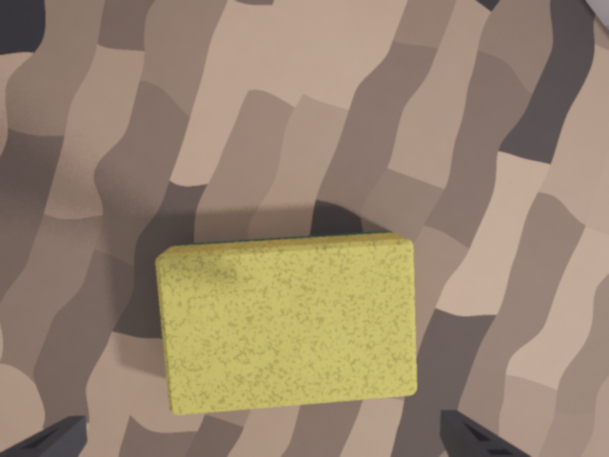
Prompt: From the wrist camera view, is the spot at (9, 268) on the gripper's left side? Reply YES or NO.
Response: YES.

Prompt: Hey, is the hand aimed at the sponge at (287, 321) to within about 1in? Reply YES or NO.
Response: YES.

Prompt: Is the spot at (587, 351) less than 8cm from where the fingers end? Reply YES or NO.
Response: NO.

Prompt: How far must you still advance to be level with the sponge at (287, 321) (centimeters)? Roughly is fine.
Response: Approx. 6cm.

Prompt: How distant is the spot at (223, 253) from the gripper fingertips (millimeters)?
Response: Approx. 76mm.

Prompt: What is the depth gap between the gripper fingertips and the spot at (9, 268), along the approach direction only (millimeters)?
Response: Approx. 86mm.

